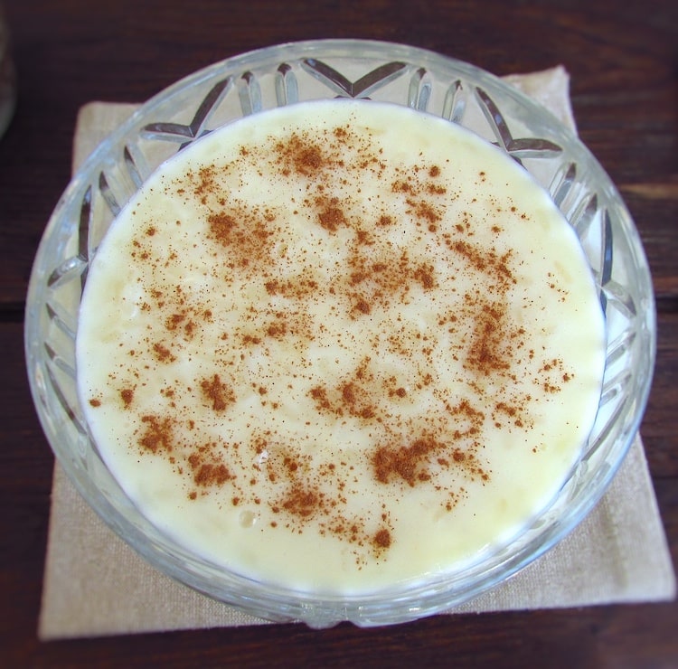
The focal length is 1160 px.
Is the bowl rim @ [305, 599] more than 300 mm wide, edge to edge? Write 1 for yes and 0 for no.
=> 0
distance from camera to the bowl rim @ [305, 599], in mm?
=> 383 mm.
